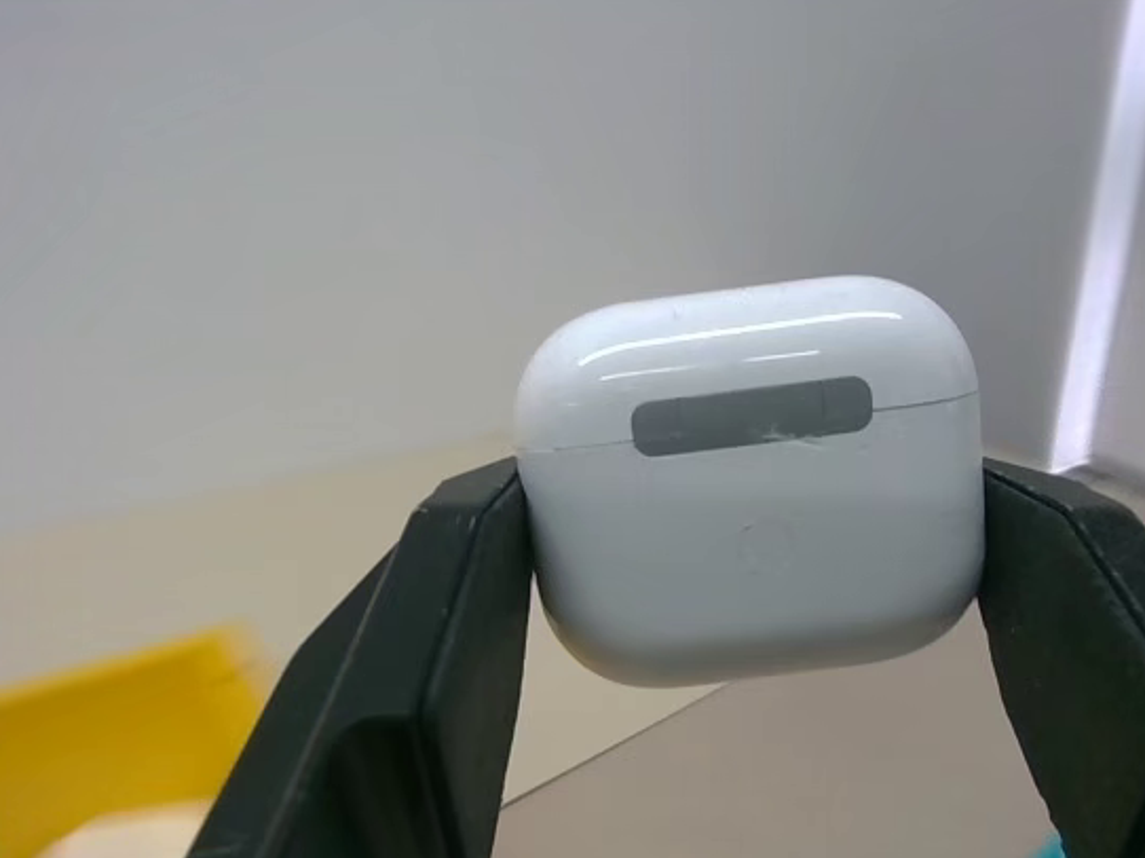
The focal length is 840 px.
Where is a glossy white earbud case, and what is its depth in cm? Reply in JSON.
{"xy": [751, 459], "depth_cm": 8.7}
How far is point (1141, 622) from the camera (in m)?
0.065
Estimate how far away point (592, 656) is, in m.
0.094
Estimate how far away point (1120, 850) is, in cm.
6.6
